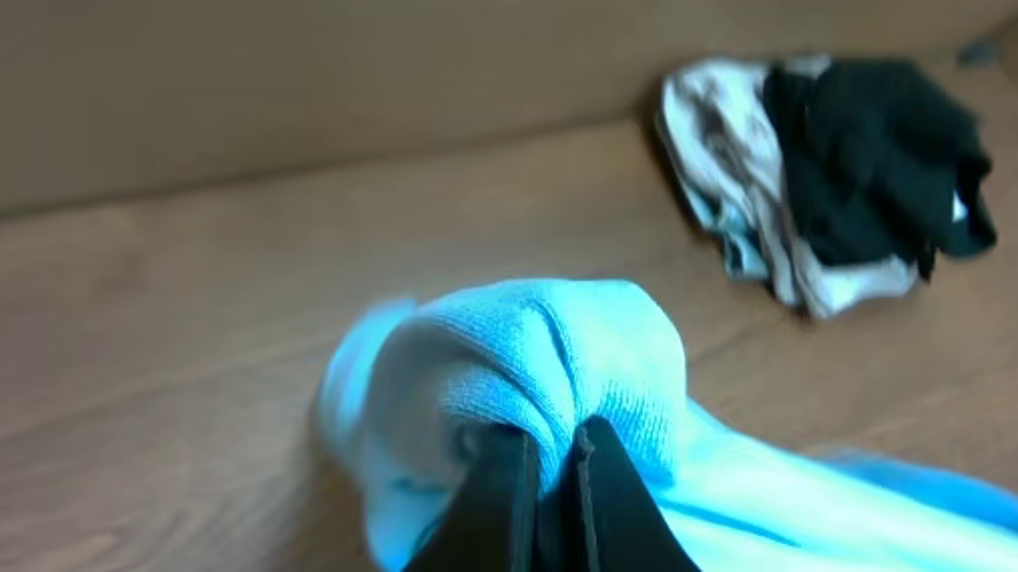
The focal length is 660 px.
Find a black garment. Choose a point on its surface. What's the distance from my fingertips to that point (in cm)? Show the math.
Where the fingertips would meet: at (556, 443), depth: about 9.5 cm
Black garment: at (878, 141), depth: about 55.8 cm
Ahead = object depth - fingertip depth = 55.8 - 9.5 = 46.3 cm
Right of the fingertips: about 27.2 cm
Down from the fingertips: about -9.5 cm
Total distance = sqrt(ahead^2 + right^2 + down^2) = sqrt(46.3^2 + 27.2^2 + (-9.5)^2) = 54.5 cm
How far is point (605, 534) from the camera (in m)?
0.06
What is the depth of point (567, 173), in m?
0.67
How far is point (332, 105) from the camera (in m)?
0.52
